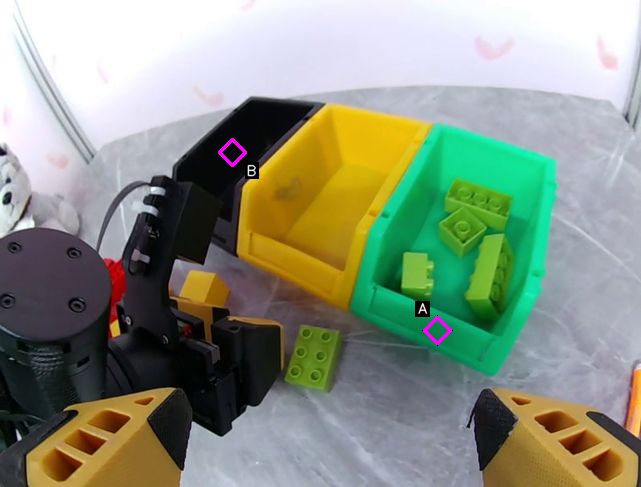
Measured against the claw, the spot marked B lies left.
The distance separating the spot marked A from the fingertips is 146 millimeters.
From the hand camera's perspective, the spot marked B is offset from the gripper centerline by 6 millimeters up.
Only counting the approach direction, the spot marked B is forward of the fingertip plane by 350 millimeters.
